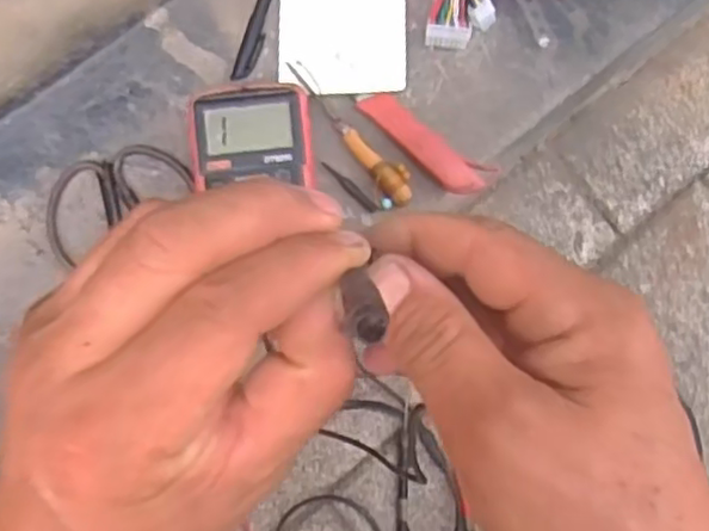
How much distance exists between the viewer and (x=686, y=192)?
78.1 cm

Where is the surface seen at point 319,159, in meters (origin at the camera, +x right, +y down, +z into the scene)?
(-0.027, -0.082, 0.589)

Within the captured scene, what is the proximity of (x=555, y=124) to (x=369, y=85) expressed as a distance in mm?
280

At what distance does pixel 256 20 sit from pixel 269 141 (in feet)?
0.346

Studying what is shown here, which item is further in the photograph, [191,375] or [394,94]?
[394,94]

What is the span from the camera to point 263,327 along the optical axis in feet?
0.680

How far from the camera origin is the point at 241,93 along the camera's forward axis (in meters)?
0.563

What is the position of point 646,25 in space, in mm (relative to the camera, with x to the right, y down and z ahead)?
(241, -198, 612)

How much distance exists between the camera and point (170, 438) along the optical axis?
0.202 meters

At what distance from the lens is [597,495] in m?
0.205

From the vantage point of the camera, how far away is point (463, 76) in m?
0.605

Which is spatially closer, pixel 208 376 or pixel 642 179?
pixel 208 376

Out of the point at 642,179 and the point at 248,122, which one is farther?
the point at 642,179

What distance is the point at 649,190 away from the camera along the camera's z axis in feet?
2.555

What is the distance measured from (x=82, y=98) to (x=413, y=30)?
26.2 centimetres

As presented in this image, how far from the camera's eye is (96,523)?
0.671 feet

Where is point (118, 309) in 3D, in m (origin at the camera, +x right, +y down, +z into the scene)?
(-0.061, 0.011, 0.201)

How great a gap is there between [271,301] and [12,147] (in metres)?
0.458

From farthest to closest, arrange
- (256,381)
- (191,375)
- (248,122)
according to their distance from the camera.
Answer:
1. (248,122)
2. (256,381)
3. (191,375)

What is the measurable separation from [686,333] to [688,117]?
0.226 meters

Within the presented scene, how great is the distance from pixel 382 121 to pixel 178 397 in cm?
41.8

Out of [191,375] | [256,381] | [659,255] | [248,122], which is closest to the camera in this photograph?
[191,375]

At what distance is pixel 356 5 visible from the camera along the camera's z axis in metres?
0.602
